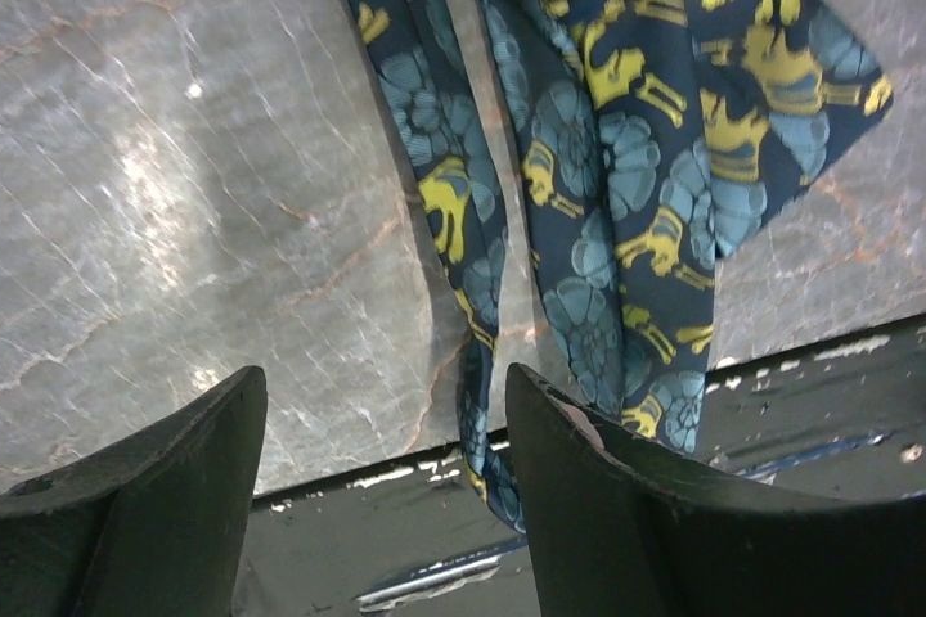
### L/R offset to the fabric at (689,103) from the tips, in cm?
10.3 centimetres right

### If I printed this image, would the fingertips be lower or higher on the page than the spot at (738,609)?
higher

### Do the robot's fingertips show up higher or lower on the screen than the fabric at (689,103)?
lower

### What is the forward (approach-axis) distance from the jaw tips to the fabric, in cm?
9.0 centimetres

